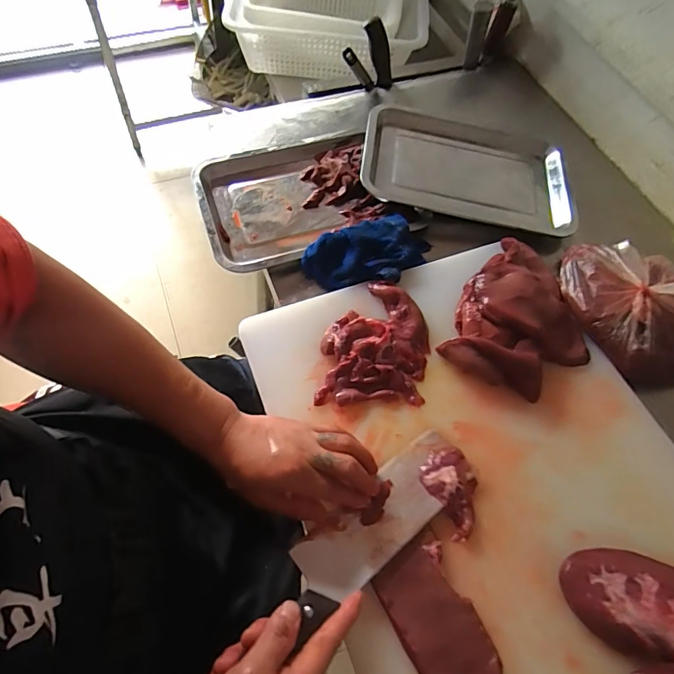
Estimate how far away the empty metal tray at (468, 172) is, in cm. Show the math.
Endpoints: (363, 148), (572, 198)
True span ~ 31.9 cm
Apparent span = sqrt((572 - 363)**2 + (198 - 148)**2) = 215 px
Focal length ~ 450 px
Depth = focal length * true span / apparent span = 450 * 31.9 / 215 = 66.8 cm
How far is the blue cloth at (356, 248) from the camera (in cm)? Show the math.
Endpoints: (301, 269), (426, 242)
True span ~ 16.4 cm
Apparent span = sqrt((426 - 301)**2 + (269 - 242)**2) = 128 px
Depth = focal length * true span / apparent span = 450 * 16.4 / 128 = 57.7 cm
